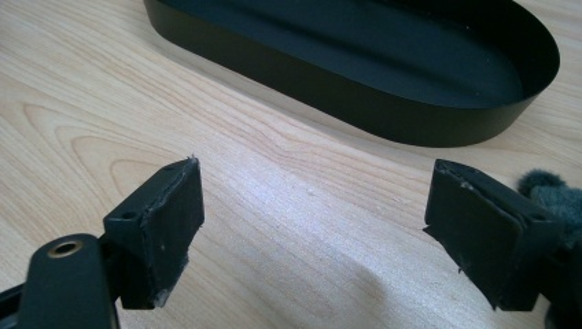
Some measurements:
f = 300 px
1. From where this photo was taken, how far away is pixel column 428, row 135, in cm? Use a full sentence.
Pixel column 428, row 135 lies at roughly 15.5 cm from the camera.
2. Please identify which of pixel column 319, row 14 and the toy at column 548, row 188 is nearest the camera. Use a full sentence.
Of the toy at column 548, row 188 and pixel column 319, row 14, the one nearer the lens is the toy at column 548, row 188.
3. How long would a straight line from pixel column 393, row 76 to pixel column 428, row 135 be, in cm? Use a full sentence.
Between pixel column 393, row 76 and pixel column 428, row 135, the distance is 6.0 cm.
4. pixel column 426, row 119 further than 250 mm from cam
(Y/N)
N.
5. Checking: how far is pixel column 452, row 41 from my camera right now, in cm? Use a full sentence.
Looking through the camera, pixel column 452, row 41 is about 22.3 cm away.
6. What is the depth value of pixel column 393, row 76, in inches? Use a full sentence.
The camera is separated from pixel column 393, row 76 by 7.7 in.
